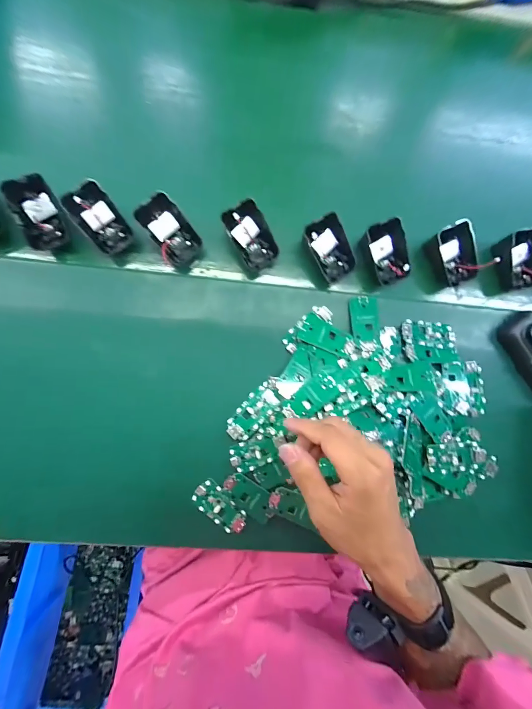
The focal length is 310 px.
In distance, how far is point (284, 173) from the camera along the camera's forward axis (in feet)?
3.19

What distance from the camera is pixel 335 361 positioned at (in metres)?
0.34

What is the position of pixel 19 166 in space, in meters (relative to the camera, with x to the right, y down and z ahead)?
(-0.640, -0.486, 0.794)

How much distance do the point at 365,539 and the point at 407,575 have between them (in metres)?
0.06

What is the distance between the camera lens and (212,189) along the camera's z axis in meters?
1.00

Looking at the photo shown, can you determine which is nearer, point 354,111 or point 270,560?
point 270,560

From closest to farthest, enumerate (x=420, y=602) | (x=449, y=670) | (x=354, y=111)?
(x=420, y=602)
(x=449, y=670)
(x=354, y=111)

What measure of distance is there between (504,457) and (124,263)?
0.53 m

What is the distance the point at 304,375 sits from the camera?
1.113ft

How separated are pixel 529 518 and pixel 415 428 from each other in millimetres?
212

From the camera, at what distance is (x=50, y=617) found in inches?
20.25

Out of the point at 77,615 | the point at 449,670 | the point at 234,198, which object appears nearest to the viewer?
the point at 449,670

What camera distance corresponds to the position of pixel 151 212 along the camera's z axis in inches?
12.63

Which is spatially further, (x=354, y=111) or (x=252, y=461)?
(x=354, y=111)

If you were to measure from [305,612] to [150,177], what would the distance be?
1.18 m

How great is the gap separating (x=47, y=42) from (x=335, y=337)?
3.530 ft

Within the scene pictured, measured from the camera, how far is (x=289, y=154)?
930 mm

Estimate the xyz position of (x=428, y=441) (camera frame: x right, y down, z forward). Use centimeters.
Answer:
(17.8, 9.5, 33.6)

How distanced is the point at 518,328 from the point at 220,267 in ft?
1.16

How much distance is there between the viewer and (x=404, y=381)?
339 mm

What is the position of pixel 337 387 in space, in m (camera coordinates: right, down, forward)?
(0.076, 0.035, 0.328)

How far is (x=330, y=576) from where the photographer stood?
387mm
